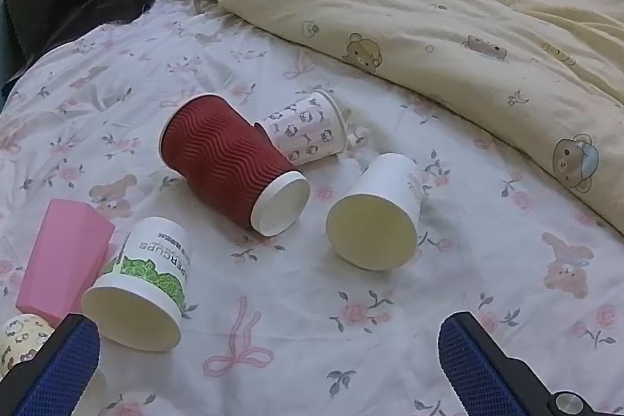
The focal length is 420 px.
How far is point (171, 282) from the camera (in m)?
0.273
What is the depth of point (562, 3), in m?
0.486
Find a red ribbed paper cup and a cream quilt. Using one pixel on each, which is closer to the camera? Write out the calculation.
Red ribbed paper cup: at (226, 160), depth ≈ 34.3 cm
Cream quilt: at (563, 44), depth ≈ 42.5 cm
Depths: 34.3 < 42.5
Closer: red ribbed paper cup
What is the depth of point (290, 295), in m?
0.309
